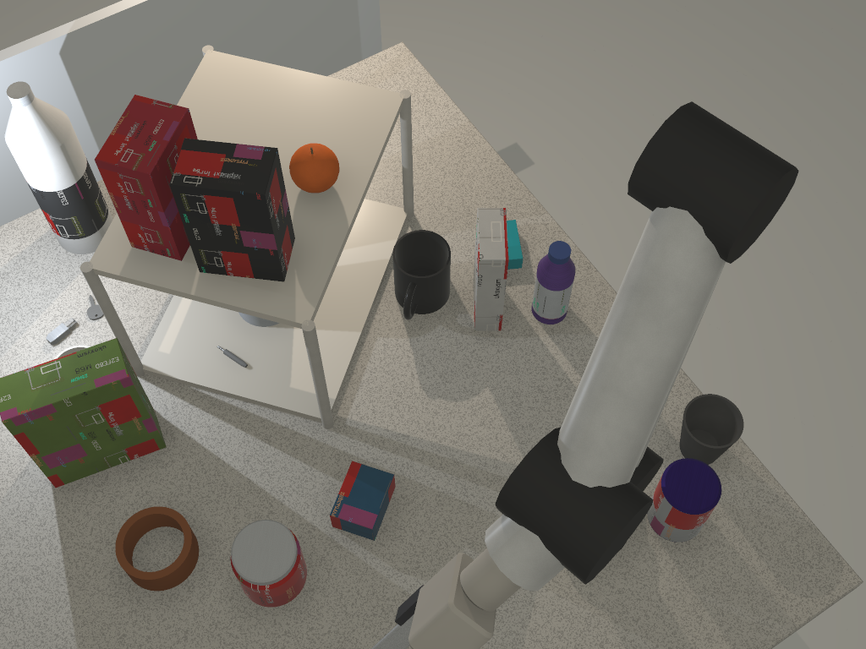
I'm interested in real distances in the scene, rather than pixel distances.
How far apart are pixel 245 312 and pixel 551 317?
48.0 cm

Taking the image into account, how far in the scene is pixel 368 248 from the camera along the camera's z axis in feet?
5.29

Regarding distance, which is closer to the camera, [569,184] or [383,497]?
[383,497]

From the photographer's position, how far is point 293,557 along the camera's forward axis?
1280mm

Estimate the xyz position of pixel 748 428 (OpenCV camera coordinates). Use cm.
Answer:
(63.2, 20.7, 214.3)

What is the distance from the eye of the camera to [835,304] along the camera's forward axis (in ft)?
7.51

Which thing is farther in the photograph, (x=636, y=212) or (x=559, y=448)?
(x=636, y=212)

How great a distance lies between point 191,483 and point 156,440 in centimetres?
7.4

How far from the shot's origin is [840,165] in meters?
2.48

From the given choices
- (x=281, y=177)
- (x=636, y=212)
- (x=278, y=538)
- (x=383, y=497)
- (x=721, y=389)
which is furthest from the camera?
(x=636, y=212)

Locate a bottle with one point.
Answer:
(553,284)

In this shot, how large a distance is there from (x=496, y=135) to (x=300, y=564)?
145.9 centimetres

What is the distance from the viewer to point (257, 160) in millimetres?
1152

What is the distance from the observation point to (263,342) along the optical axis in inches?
60.26

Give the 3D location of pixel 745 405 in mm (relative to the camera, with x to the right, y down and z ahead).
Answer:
(633, 164, 2168)

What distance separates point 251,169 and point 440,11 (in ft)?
5.66

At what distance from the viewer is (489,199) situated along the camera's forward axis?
5.496 feet

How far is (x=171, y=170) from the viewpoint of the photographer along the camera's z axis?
47.06 inches
